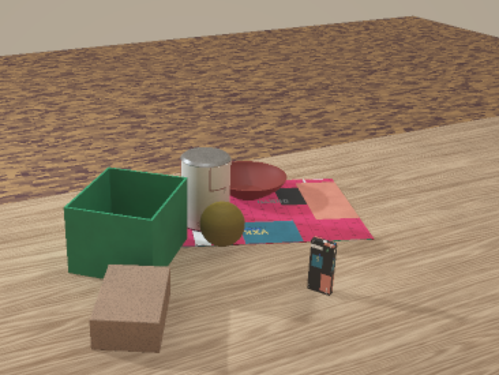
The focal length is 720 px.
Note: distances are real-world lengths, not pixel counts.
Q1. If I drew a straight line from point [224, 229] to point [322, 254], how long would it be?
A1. 6.0 inches

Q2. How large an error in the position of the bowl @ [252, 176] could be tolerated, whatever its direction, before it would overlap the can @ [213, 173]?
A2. 1.1 inches

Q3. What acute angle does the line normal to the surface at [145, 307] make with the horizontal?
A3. 90°

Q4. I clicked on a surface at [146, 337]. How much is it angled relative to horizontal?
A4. 90°

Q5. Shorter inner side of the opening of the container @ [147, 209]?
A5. 4.5 inches

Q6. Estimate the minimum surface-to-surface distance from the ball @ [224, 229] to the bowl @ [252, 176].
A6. 3.4 inches

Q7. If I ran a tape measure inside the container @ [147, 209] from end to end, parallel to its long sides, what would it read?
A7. 5.4 inches

